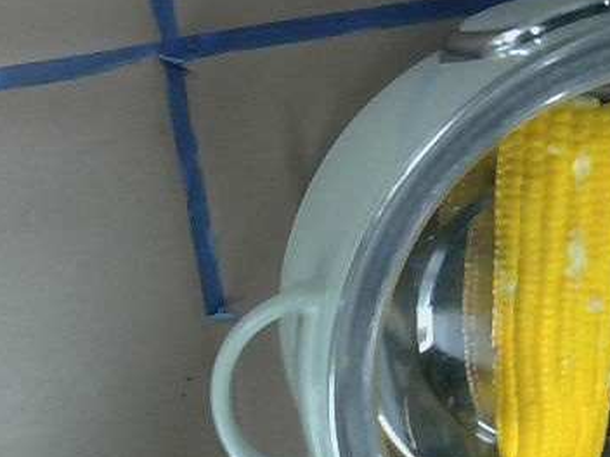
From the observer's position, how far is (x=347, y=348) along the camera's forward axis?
25.6 centimetres

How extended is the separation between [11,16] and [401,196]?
20.6 centimetres

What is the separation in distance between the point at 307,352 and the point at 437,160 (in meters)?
0.074

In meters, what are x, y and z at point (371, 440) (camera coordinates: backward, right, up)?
(-0.267, 0.022, -0.070)

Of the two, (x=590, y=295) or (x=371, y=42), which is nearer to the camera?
(x=590, y=295)

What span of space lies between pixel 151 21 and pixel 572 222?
7.72 inches

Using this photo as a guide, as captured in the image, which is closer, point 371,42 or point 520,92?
point 520,92

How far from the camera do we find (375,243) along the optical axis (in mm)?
250

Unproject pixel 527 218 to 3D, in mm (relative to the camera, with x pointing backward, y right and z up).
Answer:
(-306, 82, 3)

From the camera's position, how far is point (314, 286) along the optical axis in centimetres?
26.7

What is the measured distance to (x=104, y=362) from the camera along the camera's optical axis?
0.387 metres

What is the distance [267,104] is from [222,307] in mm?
98

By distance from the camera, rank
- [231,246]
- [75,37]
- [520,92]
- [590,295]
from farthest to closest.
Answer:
[231,246] > [75,37] > [590,295] > [520,92]

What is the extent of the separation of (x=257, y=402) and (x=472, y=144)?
0.200m

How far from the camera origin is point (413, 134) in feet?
0.861

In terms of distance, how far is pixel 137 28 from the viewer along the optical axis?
0.360 m

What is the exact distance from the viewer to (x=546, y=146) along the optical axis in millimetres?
298

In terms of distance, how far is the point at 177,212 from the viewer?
0.378m

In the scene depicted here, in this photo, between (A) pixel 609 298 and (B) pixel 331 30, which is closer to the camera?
(A) pixel 609 298

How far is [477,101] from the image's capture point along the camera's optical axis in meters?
0.247

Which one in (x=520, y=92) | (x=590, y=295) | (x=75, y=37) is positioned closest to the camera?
(x=520, y=92)

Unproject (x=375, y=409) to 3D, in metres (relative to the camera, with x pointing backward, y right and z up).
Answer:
(-0.267, 0.023, -0.060)

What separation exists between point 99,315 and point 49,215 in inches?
2.09
